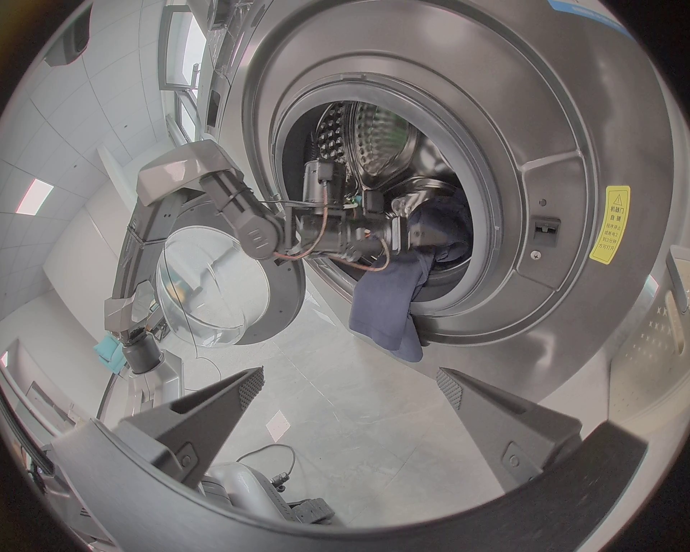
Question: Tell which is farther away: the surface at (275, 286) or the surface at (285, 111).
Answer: The surface at (275, 286).

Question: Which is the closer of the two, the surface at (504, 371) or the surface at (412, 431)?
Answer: The surface at (504, 371).

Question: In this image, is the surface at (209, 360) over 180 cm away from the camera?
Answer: No.

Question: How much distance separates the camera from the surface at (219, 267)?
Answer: Roughly 34.5 cm.

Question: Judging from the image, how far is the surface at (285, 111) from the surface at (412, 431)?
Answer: Roughly 65.2 cm.

